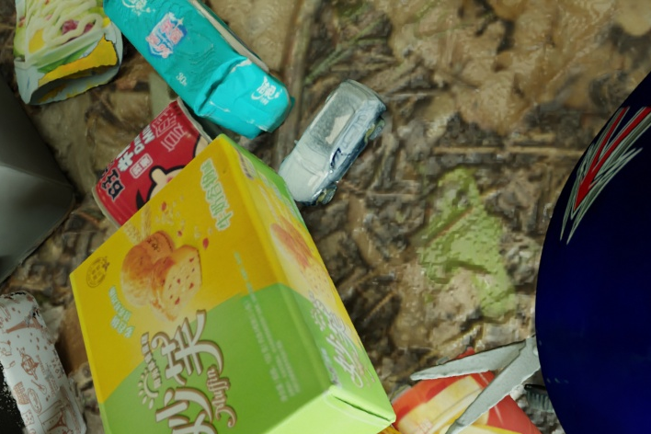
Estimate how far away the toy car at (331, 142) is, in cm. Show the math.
Edges: (373, 90), (294, 200)
Physical size ≈ 9.2 cm
Size in pixels = √((373 − 294)² + (200 − 90)²) = 135 px
Focal length ≈ 840 px
Distance from the camera = focal length × physical size ÷ size in pixels = 840 × 9.2 ÷ 135 = 57.2 cm
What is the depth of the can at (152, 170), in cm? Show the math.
Edges: (100, 208), (194, 118)
Physical size ≈ 9.4 cm
Size in pixels = √((194 − 100)² + (208 − 118)²) = 130 px
Distance from the camera = focal length × physical size ÷ size in pixels = 840 × 9.4 ÷ 130 = 60.7 cm
